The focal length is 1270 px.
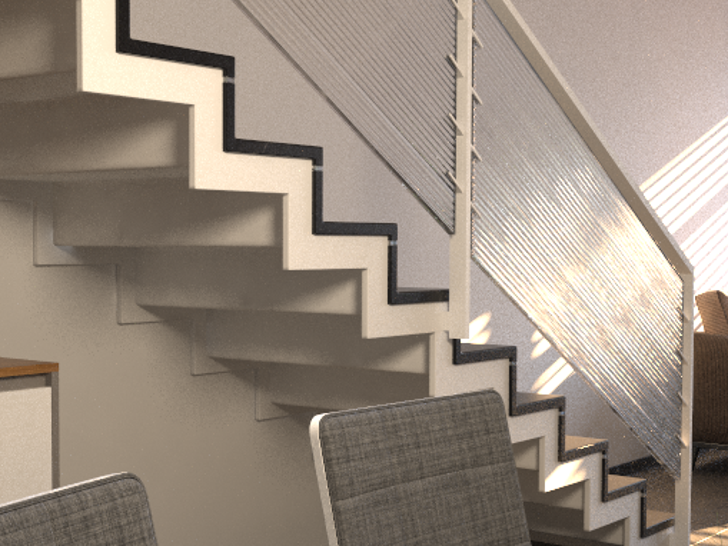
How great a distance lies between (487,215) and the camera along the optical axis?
3377 mm

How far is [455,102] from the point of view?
10.6 feet

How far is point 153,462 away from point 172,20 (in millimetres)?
1308

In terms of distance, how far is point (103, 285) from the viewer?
3.55m

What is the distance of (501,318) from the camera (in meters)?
5.29

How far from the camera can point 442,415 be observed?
1.85 metres

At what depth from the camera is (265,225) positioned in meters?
2.92

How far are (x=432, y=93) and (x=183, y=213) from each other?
0.68 meters

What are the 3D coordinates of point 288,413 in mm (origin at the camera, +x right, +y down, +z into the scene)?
(-251, 465, 4166)

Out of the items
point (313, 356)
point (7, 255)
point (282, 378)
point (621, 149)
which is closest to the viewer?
point (7, 255)

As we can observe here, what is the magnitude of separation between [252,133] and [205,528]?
1.25 m

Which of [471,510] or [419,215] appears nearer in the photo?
[471,510]

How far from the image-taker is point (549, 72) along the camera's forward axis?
3.62m

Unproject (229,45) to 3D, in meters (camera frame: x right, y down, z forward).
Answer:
(-0.42, -0.71, 3.95)

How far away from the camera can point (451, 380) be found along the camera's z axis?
11.0 ft

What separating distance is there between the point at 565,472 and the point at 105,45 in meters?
2.13

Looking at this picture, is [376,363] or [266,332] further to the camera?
[266,332]

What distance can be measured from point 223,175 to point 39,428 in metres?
0.65

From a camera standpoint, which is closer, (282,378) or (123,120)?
(123,120)

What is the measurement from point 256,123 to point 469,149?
3.30 ft

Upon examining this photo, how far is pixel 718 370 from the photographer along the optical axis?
623cm

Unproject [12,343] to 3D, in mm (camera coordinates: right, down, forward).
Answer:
(-925, 186, 3304)

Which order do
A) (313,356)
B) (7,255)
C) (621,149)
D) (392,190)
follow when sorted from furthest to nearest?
(621,149), (392,190), (313,356), (7,255)
